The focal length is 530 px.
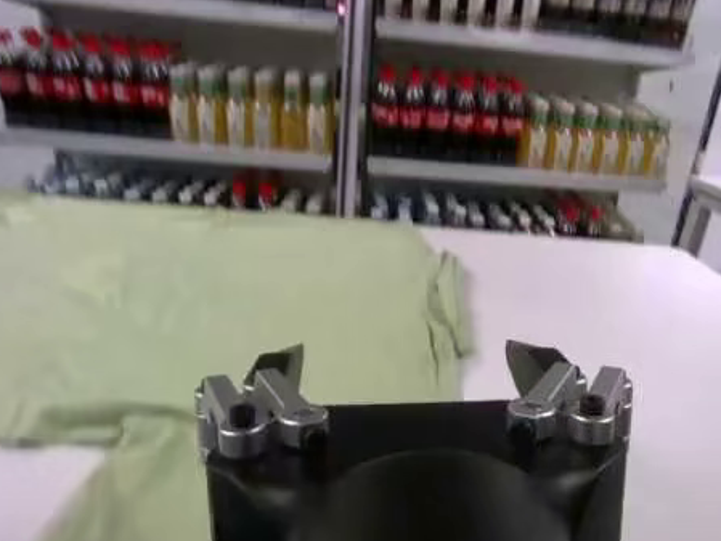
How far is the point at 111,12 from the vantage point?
1.661 metres

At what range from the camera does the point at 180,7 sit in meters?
1.372

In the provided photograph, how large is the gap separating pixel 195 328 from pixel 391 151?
3.750 feet

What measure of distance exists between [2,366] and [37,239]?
25.1cm

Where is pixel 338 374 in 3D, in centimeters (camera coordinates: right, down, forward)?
(-1.6, 7.7, 39.7)

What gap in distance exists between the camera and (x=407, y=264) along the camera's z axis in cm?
58.8

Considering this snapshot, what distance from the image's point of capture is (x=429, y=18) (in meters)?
1.414

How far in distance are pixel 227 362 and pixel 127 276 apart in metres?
0.186

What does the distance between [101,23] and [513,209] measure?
1382 mm

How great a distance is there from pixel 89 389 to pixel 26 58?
139.7 cm

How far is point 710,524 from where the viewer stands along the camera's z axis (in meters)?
0.278

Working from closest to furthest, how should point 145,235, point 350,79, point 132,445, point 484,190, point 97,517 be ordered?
point 97,517 → point 132,445 → point 145,235 → point 350,79 → point 484,190

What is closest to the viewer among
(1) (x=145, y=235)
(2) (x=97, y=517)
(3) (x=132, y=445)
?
(2) (x=97, y=517)

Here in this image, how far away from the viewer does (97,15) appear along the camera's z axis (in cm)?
167.4

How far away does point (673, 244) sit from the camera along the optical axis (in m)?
1.492

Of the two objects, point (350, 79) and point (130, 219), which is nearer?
point (130, 219)

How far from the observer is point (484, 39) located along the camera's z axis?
4.520ft

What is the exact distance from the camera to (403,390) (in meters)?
0.380

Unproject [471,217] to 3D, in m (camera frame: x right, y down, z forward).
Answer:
(0.331, -0.157, 1.551)

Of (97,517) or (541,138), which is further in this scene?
(541,138)

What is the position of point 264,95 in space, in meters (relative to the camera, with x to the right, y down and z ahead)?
(-0.254, -0.469, 1.461)

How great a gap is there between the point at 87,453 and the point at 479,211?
1446 mm

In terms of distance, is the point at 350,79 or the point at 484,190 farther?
the point at 484,190
